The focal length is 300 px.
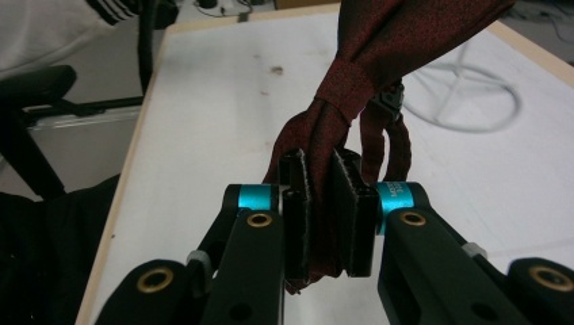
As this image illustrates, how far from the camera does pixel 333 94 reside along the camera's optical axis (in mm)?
85

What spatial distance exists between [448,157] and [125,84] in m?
1.652

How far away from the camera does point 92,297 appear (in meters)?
0.211

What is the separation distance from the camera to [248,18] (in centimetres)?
54.5

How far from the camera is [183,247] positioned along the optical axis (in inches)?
9.23

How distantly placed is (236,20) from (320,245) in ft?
1.777

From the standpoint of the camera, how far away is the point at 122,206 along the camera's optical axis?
26.6cm

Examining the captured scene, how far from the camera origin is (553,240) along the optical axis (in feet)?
0.719

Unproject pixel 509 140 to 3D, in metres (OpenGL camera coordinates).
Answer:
(0.223, 0.022, -0.292)

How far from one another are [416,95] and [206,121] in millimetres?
250

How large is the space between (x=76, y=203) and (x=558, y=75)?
0.653m

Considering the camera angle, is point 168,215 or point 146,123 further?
point 146,123

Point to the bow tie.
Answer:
(379, 56)

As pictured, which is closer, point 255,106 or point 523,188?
point 523,188

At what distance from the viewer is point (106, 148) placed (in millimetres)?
1245

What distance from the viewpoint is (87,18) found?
0.362 metres

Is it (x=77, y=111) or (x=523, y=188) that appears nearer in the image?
(x=523, y=188)

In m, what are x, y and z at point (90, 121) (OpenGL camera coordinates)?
(-0.927, 0.192, -1.375)
